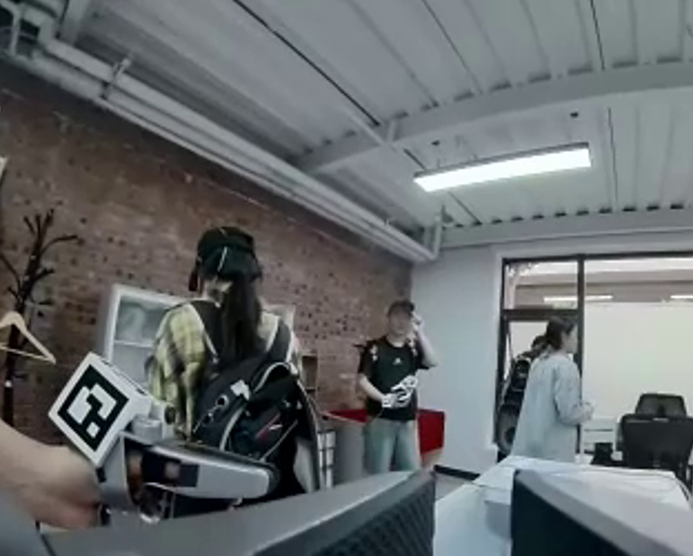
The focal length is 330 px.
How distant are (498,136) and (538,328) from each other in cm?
222.4

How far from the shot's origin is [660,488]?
39.7 centimetres

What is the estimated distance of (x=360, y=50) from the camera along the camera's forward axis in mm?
1819

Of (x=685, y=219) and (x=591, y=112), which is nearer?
(x=591, y=112)

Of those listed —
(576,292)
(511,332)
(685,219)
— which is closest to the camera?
(685,219)

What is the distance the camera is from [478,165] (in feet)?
6.486

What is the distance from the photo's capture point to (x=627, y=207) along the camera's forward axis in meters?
2.495

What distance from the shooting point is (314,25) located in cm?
172.4

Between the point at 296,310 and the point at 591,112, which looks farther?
the point at 296,310

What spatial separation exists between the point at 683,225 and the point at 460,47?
106.06 inches

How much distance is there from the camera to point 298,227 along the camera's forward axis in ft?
10.476

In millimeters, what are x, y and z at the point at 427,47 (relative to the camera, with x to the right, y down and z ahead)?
(351, -1282, 1675)

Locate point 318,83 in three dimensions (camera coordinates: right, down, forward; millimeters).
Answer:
(-242, -1231, 2126)

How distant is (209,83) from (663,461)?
4.037 metres

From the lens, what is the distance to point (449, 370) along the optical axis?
371.1cm

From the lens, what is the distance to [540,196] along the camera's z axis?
281.7 cm

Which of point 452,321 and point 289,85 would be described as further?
point 452,321

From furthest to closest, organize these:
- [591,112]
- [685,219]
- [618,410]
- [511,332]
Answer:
[511,332] > [618,410] > [685,219] > [591,112]

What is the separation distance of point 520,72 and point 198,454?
85.21 inches

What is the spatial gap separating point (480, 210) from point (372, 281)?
1440mm

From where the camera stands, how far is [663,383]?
86.21 inches

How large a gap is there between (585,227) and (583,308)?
0.896m

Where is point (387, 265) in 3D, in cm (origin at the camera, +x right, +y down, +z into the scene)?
(47.5, -14.8, 405.0)
